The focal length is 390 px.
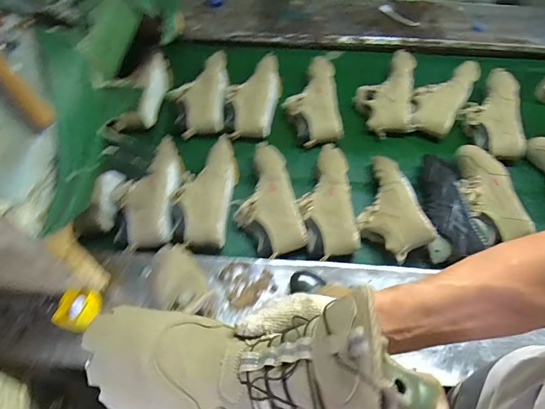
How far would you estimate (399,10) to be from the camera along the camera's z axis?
1255mm

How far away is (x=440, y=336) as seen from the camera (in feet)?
1.277

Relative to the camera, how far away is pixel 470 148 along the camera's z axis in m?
0.968

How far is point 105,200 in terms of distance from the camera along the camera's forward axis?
3.056ft

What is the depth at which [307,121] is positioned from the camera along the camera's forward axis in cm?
105.5

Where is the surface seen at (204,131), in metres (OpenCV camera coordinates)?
(-0.183, -0.196, 1.051)

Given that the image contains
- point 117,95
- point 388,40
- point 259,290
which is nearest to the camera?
point 117,95

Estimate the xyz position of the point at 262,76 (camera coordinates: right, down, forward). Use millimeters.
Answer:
(-26, -346, 1048)

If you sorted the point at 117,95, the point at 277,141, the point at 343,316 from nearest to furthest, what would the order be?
the point at 343,316, the point at 117,95, the point at 277,141

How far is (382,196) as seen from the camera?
2.963 ft

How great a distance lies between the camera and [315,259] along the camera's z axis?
86.3 cm

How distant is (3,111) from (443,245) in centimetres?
86.6

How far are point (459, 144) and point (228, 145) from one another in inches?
23.95

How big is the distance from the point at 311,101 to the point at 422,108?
1.010 feet

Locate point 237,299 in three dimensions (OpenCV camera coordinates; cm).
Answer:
(-7.0, 19.2, 79.0)

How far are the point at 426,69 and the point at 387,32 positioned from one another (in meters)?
0.205

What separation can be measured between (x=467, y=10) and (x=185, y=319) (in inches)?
55.13

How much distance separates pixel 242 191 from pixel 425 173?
1.549 feet

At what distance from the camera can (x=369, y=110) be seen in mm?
1073

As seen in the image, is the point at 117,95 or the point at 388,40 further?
the point at 388,40

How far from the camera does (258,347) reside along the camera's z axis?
31.8cm

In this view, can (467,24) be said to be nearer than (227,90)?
No

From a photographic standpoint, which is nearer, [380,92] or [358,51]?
[380,92]
